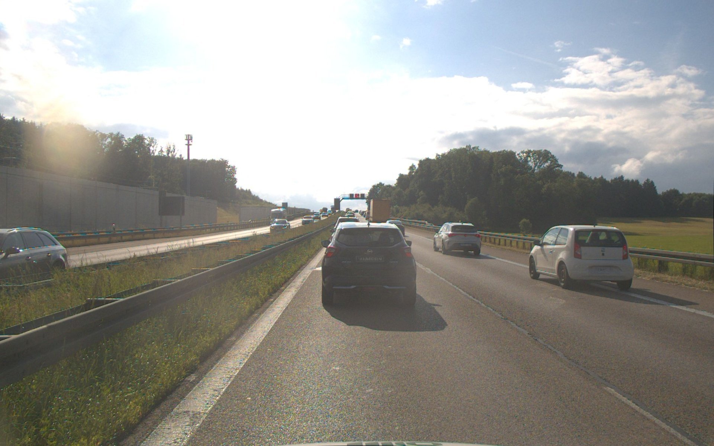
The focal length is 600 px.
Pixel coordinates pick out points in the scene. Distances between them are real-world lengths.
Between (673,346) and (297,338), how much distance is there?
4.78 metres

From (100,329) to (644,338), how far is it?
6741 mm

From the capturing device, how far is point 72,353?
473 cm

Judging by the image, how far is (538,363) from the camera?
21.4 feet

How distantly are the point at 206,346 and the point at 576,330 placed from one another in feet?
16.8

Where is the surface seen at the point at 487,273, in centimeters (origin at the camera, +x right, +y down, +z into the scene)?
(373, 154, 1798)

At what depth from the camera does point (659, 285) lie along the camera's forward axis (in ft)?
49.3

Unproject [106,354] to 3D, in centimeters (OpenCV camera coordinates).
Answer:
(-231, 115, 540)

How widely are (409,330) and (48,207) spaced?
49.2 metres

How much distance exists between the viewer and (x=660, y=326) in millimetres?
9008

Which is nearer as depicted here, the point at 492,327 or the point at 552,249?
the point at 492,327

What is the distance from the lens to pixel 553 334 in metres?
8.27

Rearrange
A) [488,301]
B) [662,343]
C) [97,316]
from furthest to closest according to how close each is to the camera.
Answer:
1. [488,301]
2. [662,343]
3. [97,316]

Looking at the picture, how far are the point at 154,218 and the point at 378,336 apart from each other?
71.4m

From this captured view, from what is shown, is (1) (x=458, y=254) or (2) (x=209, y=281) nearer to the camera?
(2) (x=209, y=281)

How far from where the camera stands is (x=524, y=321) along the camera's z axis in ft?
30.3

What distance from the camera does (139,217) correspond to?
69.6 metres

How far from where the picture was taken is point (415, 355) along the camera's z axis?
6.84m

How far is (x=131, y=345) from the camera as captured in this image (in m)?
5.84

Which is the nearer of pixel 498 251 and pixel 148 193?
pixel 498 251

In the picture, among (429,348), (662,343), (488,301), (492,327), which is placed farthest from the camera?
(488,301)

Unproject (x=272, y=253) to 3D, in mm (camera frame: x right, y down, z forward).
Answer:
(-2586, 929, 17123)

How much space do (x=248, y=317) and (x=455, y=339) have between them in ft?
11.2
